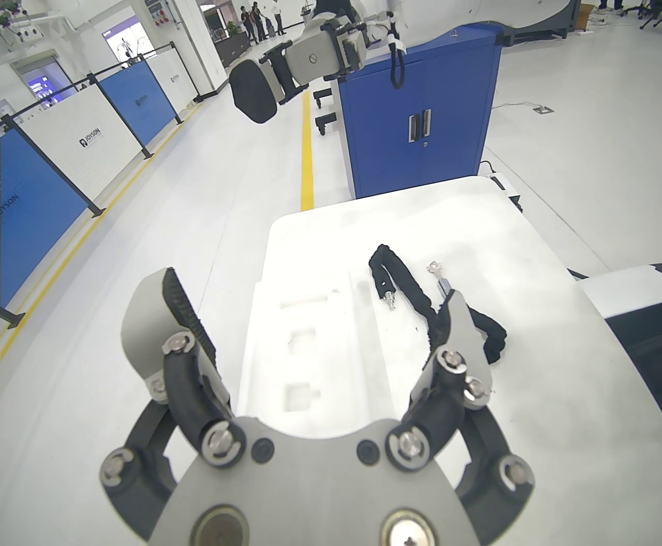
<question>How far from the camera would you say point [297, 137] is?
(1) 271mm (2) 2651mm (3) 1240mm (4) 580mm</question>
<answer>2</answer>
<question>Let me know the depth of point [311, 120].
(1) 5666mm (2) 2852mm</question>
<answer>2</answer>
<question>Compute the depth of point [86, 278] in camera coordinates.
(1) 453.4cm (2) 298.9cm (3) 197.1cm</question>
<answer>3</answer>
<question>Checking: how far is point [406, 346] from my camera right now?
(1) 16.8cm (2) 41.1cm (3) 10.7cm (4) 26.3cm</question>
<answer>2</answer>
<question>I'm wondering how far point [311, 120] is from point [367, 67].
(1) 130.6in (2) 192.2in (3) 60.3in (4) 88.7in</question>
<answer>4</answer>
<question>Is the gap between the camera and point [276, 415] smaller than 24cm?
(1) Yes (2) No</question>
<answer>2</answer>
